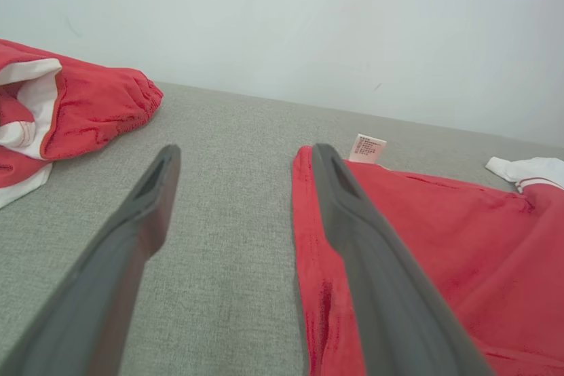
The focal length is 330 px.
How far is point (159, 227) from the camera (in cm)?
8.6
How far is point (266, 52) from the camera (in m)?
0.61
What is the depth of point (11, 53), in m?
0.24
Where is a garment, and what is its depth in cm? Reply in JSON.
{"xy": [11, 106], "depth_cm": 24.6}
